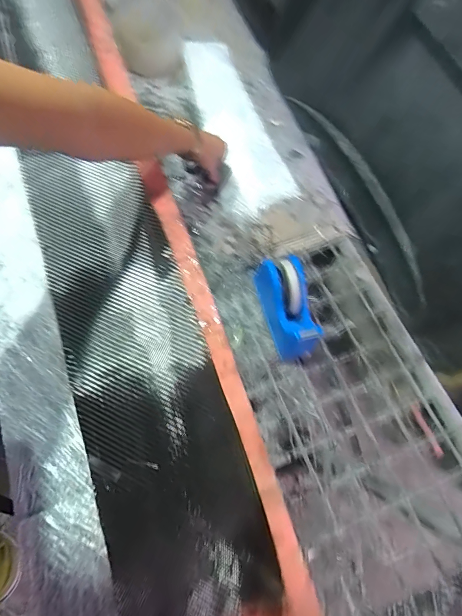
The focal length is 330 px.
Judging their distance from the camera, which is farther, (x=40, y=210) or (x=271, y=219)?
(x=271, y=219)

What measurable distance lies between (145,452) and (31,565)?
170 millimetres

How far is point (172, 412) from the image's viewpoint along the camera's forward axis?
421mm

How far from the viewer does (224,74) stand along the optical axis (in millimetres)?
817

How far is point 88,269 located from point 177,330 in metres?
0.17

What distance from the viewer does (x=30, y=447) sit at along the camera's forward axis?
0.42 meters

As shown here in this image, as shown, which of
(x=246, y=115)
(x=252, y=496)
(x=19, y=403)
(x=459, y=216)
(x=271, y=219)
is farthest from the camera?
(x=459, y=216)

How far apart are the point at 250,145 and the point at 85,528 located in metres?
0.76

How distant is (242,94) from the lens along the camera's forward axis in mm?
784

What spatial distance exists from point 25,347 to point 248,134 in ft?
2.10

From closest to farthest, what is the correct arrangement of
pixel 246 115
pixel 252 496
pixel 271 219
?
pixel 252 496
pixel 271 219
pixel 246 115

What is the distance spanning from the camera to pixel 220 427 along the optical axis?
409 mm

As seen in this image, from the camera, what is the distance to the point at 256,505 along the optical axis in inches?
14.90

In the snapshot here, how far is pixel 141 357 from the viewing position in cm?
44.5

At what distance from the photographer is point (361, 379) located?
54.7 cm

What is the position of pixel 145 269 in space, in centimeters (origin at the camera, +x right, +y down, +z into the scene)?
(-12.3, -5.5, 47.5)

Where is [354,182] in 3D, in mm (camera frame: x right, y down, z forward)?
(476, -483, 1276)

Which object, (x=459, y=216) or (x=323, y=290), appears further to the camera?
(x=459, y=216)

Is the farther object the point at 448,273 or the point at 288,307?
the point at 448,273

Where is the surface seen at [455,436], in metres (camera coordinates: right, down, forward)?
(0.345, 0.198, 0.508)

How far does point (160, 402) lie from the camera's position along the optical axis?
426 mm

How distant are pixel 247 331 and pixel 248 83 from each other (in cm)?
62.9

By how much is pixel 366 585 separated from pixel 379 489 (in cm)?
11.4
